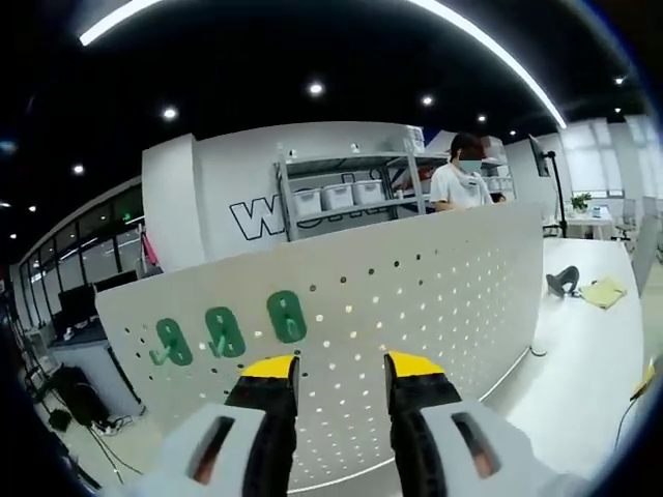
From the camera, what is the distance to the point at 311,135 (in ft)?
8.423

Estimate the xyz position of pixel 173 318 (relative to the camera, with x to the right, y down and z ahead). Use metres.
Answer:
(-0.131, 0.052, 0.134)

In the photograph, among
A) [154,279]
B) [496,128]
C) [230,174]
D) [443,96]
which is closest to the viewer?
[154,279]

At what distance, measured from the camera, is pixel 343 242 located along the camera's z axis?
0.175 meters

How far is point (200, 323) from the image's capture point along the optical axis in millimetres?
142

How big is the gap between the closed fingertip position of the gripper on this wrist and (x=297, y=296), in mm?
53

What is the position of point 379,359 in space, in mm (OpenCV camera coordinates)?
(42, 105, 196)

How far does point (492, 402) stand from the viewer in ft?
0.890

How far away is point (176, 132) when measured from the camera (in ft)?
6.207

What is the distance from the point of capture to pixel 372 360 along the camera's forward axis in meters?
0.194

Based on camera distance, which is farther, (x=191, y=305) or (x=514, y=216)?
(x=514, y=216)

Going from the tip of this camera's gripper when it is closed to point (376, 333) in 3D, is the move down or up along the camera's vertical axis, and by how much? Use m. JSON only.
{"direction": "down", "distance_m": 0.024}

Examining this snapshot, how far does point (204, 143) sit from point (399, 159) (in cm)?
251.8

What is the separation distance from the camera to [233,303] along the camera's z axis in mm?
150

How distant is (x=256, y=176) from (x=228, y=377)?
2.603 meters

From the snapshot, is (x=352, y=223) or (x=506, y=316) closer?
(x=506, y=316)

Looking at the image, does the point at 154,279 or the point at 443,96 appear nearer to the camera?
the point at 154,279

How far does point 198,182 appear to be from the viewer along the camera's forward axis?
6.842ft

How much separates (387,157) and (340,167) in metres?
0.592

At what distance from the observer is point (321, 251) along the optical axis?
0.557 feet

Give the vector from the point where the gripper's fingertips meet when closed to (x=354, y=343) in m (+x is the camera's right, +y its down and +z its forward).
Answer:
(0.018, 0.030, 0.061)

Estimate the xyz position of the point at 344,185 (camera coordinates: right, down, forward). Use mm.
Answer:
(71, -683, 2139)

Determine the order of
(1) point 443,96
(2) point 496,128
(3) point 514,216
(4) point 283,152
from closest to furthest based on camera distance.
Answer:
(3) point 514,216
(4) point 283,152
(1) point 443,96
(2) point 496,128

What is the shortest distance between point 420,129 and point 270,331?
3.186 meters

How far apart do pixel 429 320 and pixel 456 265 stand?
0.068m

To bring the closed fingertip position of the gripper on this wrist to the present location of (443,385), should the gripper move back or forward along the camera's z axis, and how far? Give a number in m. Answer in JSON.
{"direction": "back", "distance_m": 0.059}

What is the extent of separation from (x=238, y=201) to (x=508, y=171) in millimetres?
4984
